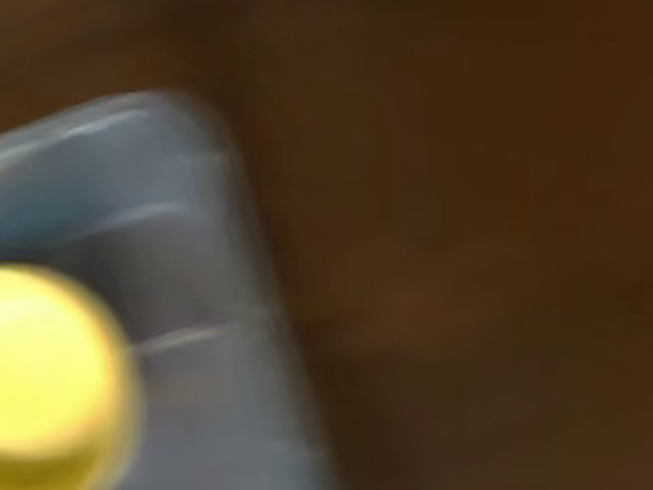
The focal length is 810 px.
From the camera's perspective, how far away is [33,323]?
35.8 cm

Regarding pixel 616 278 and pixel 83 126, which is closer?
pixel 83 126

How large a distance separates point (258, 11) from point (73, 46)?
0.331 feet

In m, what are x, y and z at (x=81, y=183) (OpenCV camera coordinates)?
(-0.107, -0.027, 0.344)

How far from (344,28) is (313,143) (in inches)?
2.46

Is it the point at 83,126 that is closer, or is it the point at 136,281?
the point at 83,126

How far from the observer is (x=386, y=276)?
42.0 cm

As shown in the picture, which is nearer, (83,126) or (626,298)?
(83,126)

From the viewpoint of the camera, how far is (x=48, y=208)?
1.171 feet

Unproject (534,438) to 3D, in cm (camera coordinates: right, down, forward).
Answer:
(9.8, 9.5, 41.6)

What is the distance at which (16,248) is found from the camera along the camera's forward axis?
394 millimetres

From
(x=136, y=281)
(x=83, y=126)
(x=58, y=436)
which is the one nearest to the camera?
(x=83, y=126)

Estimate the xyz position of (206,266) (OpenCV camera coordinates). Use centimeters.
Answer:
(-6.3, 1.1, 41.3)

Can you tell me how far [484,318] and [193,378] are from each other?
14.7 cm

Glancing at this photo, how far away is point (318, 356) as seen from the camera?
0.414 metres

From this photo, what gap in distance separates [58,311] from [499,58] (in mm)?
254

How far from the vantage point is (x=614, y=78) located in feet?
1.429

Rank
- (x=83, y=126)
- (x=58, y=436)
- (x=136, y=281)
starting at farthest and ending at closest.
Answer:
(x=136, y=281) > (x=58, y=436) > (x=83, y=126)

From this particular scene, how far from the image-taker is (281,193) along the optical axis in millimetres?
422

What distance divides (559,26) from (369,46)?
95 millimetres

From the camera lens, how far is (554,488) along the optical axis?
1.358ft

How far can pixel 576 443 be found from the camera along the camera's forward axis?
1.367 ft

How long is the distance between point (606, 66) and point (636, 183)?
0.061 metres
